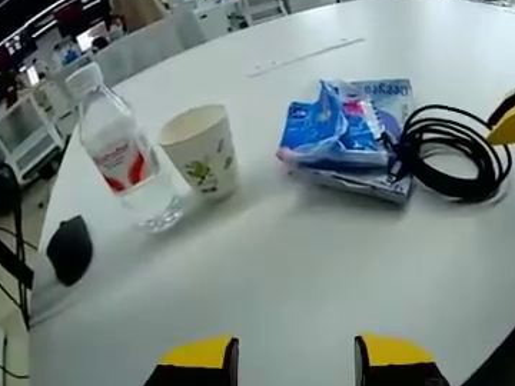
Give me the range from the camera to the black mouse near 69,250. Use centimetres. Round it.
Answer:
The black mouse near 69,250 sits about 26 centimetres away.
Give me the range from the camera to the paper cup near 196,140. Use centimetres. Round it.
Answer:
The paper cup near 196,140 sits about 25 centimetres away.
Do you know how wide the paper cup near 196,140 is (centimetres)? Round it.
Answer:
About 6 centimetres across.
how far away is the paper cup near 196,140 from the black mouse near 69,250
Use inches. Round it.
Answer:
Somewhere around 8 inches.
